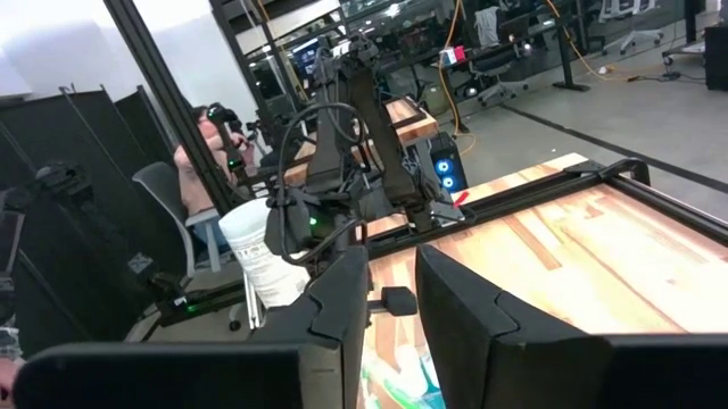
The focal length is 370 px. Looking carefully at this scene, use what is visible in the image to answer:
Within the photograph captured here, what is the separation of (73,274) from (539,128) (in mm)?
3718

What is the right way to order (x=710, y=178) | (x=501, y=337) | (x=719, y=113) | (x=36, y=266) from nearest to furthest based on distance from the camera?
1. (x=501, y=337)
2. (x=710, y=178)
3. (x=36, y=266)
4. (x=719, y=113)

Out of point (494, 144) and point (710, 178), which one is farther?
point (494, 144)

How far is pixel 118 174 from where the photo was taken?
2.889m

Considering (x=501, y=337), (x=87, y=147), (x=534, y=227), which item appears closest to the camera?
(x=501, y=337)

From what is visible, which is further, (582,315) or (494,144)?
(494,144)

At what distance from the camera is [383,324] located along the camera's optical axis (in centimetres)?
59.1

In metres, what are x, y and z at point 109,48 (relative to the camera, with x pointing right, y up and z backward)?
(-2.290, 1.401, -3.318)

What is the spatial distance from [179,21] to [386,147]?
3.633 meters

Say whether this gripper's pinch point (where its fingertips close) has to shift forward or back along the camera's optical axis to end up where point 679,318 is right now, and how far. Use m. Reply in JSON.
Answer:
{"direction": "forward", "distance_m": 0.308}

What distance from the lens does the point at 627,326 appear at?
43.2cm

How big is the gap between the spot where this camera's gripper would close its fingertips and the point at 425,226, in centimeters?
66.2

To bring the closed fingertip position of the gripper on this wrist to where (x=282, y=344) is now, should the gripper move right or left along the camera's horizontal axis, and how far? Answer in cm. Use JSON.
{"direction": "left", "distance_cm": 1.8}

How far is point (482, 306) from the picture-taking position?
0.070 metres

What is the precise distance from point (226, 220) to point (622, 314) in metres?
0.605

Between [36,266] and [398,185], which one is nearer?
[398,185]

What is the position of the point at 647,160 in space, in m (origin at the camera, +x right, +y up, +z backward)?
(1.718, 0.250, -2.193)

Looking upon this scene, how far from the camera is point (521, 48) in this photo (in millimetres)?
4002

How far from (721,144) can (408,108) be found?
1.787m

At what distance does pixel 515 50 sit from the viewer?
4.048 metres

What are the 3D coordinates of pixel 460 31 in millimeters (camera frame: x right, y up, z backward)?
(1037, 1807, -3876)

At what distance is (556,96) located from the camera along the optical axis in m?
3.859

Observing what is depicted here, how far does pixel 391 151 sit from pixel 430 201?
18.0 cm

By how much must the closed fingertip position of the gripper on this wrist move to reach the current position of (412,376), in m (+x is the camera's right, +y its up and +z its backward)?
(0.055, -0.209, -0.371)

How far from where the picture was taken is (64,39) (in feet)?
10.381

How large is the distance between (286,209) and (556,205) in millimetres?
542

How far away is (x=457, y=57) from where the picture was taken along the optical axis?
3.636 metres
